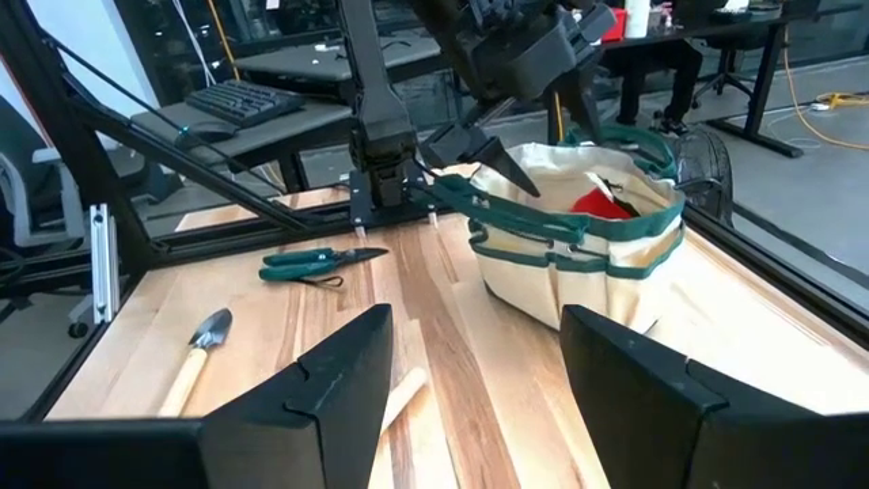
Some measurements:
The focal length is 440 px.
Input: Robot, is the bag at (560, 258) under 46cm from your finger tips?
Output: yes
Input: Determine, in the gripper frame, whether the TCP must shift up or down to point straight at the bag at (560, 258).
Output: down
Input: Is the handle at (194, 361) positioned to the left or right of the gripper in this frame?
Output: left
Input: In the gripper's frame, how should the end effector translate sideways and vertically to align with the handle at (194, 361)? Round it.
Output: 26cm left; 21cm down
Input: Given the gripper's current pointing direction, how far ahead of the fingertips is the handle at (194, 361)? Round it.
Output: 27cm
